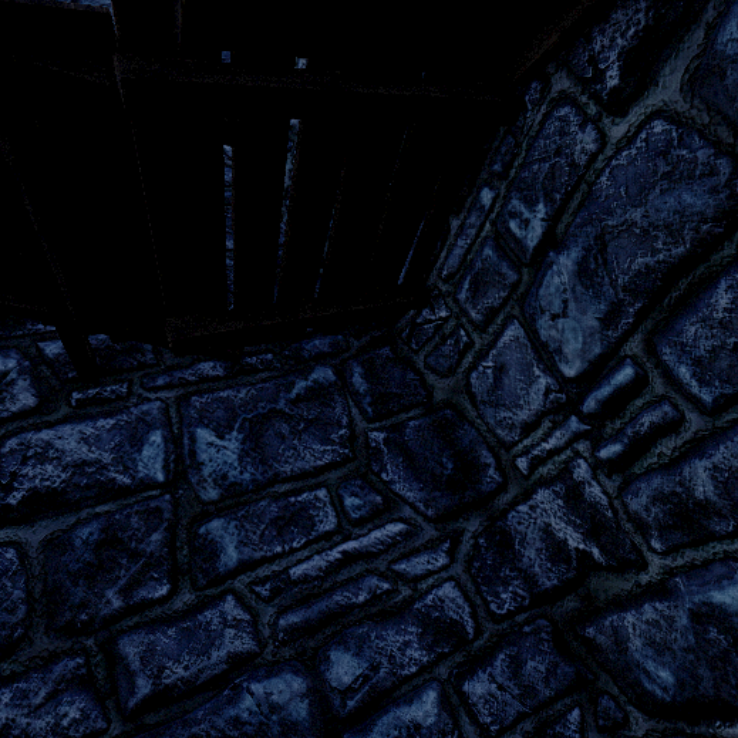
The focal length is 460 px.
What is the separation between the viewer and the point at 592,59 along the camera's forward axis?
184 centimetres

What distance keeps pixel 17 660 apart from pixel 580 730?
2818mm

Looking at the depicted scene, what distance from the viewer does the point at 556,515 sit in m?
2.56

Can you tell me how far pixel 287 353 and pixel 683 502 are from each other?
8.53 feet

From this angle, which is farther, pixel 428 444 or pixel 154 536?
pixel 428 444

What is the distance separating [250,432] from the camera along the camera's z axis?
303cm

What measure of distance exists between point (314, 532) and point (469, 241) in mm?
1996

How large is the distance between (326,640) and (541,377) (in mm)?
1828

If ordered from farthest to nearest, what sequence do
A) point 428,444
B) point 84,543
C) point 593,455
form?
point 428,444, point 84,543, point 593,455

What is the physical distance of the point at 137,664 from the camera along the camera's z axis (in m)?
2.21

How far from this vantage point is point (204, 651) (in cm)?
229

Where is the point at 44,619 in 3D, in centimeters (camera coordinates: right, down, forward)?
(-155, 120, 223)

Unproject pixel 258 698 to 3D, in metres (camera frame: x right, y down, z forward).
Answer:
(-0.54, 1.61, 2.23)

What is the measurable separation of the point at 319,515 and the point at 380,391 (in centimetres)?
104

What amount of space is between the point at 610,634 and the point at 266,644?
182cm

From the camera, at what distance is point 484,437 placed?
9.83 feet

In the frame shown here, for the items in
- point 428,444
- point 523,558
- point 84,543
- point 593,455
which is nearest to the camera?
point 593,455

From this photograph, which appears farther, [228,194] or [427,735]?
[228,194]

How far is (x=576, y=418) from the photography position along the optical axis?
2291mm

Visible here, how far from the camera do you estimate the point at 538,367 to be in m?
2.46

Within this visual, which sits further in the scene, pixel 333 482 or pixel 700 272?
pixel 333 482

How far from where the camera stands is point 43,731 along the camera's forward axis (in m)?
2.01

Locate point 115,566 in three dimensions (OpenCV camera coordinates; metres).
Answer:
(-1.32, 1.04, 2.42)
